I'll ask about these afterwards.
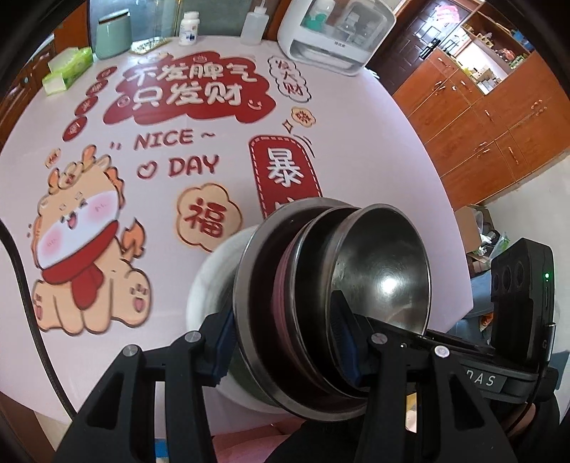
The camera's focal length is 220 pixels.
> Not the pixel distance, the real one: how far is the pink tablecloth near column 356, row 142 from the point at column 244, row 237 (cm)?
31.2
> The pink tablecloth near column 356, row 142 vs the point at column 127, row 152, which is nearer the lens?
point at column 127, row 152
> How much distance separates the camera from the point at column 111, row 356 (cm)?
16.3
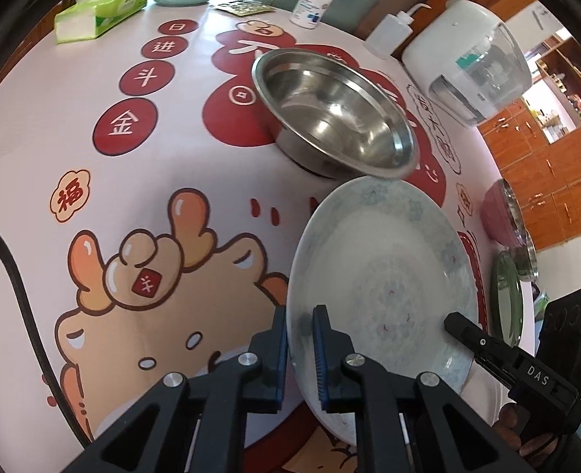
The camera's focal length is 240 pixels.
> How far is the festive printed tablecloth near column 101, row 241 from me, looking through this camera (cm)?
11.4
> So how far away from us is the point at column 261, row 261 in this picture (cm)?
15.1
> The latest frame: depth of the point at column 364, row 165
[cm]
14.7
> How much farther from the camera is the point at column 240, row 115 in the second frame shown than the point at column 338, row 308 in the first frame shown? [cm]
8.5
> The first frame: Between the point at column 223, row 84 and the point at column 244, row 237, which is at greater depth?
point at column 223, row 84
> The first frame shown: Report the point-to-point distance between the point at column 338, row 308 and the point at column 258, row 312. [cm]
4.0
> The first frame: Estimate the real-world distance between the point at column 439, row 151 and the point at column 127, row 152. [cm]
209.1
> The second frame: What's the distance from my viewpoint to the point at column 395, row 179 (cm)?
15.7
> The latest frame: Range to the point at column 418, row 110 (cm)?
35.0
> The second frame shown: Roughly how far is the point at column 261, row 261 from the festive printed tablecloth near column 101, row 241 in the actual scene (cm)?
10.5
